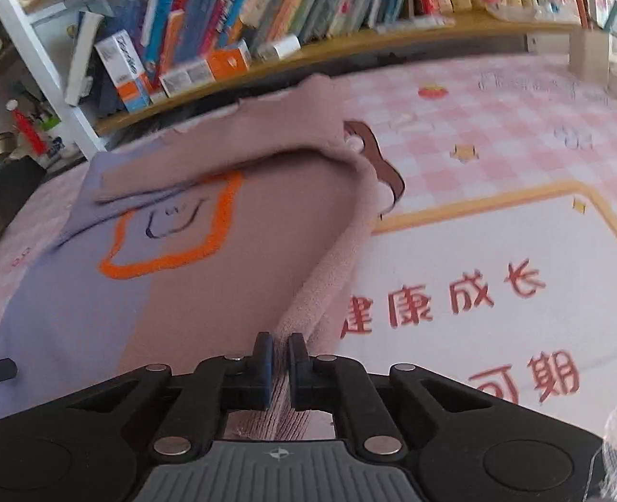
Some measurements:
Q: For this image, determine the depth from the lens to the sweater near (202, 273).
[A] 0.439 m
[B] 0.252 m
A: B
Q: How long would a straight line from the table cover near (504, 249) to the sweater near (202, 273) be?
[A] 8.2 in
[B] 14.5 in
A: A
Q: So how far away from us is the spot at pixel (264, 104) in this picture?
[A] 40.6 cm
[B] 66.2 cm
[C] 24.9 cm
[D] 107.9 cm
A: A
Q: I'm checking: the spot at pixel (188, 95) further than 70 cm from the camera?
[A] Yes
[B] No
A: B
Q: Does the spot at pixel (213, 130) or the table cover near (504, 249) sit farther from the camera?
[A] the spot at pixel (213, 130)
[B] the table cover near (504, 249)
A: A
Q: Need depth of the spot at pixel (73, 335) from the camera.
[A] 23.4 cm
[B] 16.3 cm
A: A
